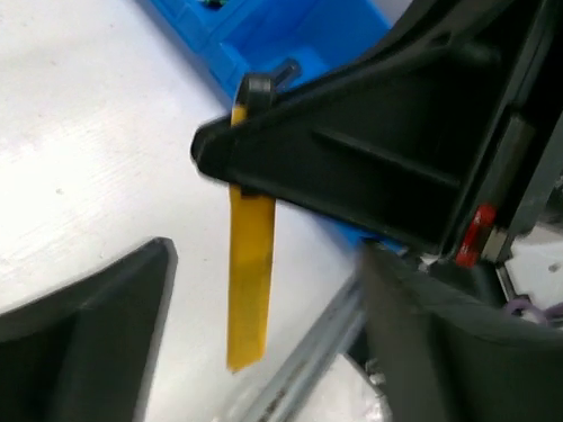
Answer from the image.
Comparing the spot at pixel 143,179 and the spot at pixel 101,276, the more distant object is the spot at pixel 143,179.
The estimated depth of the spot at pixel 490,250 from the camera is 14cm.
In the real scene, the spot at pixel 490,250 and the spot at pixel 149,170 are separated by 33cm, point to point.
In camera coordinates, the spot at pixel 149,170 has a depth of 41cm.
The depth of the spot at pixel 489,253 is 14cm.
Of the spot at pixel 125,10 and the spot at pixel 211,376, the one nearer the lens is the spot at pixel 211,376.
